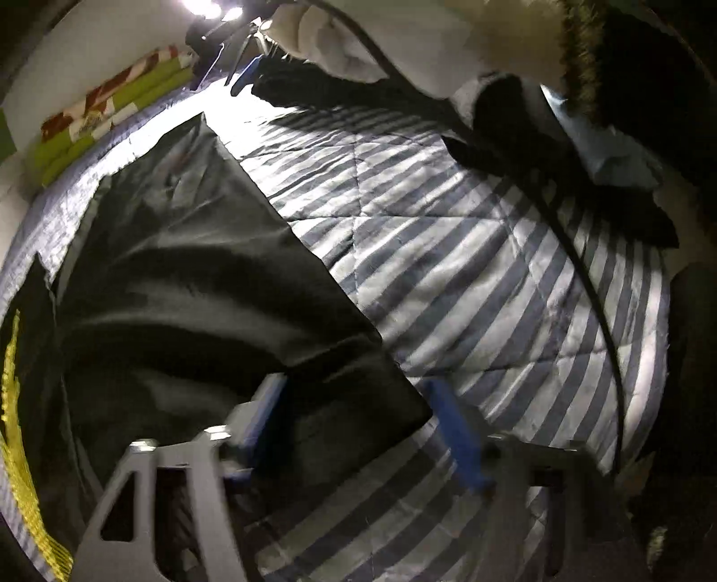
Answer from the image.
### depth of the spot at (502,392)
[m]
0.134 m

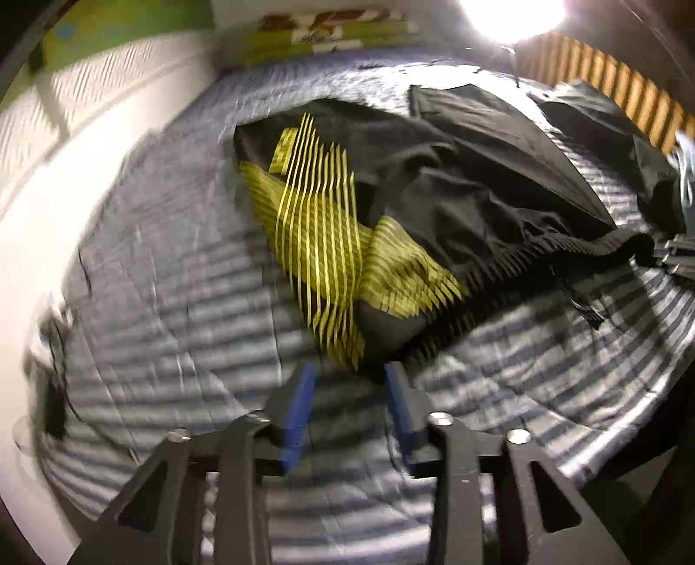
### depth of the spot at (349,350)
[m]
0.185 m

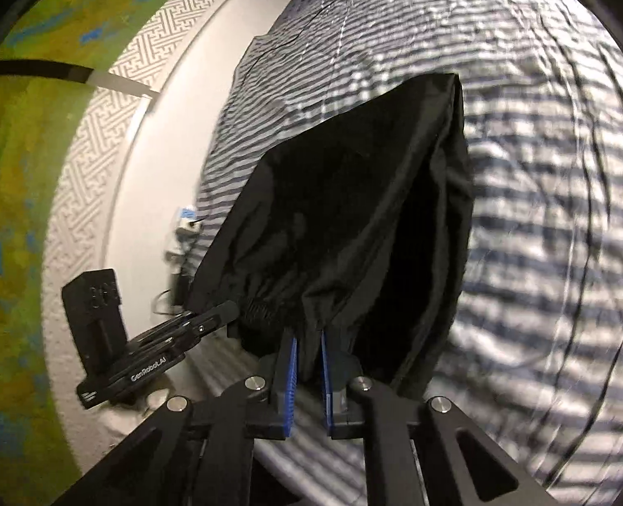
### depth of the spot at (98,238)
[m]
0.459 m

